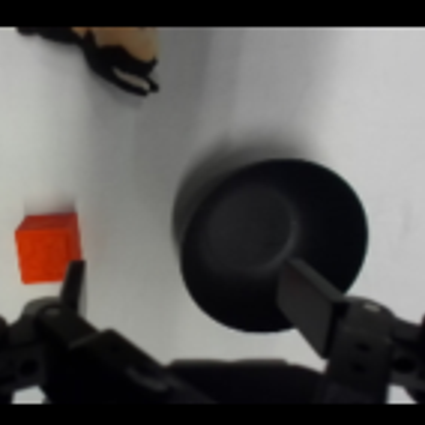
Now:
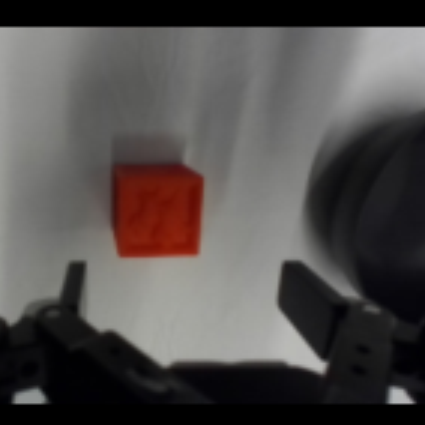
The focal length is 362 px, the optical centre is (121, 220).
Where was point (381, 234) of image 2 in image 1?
[233, 255]
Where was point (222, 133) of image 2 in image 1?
[103, 189]
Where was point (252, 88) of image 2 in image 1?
[120, 157]
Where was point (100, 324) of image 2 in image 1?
hidden
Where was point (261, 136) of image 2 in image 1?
[132, 189]
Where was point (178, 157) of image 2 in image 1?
[72, 207]
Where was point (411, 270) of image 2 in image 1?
[260, 281]
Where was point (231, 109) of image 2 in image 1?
[107, 172]
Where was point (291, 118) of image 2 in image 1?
[152, 176]
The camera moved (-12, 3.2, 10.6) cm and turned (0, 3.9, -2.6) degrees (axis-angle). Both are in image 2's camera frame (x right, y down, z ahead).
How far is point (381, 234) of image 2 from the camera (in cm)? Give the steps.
Same point in image 1: (233, 255)
Lens distortion: small
Corrected for the turn = (233, 255) rotated by (0, -3.9, 2.6) degrees = (205, 259)
Disparity in x = 205 - 381 = -176 px
Pixels from centre = 205 - 121 = 84 px
Depth = (focal length * move right - pixels from centre * move ahead) / disparity = (362 * (-12) - 84 * 10.6) / (-176) = (-4344 - 890.4) / (-176) = -5234.4 / (-176) = 29.7 cm
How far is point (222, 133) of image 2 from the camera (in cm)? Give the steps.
Same point in image 1: (103, 189)
Lens distortion: small
Corrected for the turn = (103, 189) rotated by (0, -3.9, 2.6) degrees = (80, 187)
Disparity in x = 80 - 222 = -142 px
Pixels from centre = 80 - 121 = -41 px
Depth = (focal length * move right - pixels from centre * move ahead) / disparity = (362 * (-12) - (-41) * 10.6) / (-142) = (-4344 - (-434.6)) / (-142) = -3909.4 / (-142) = 27.5 cm
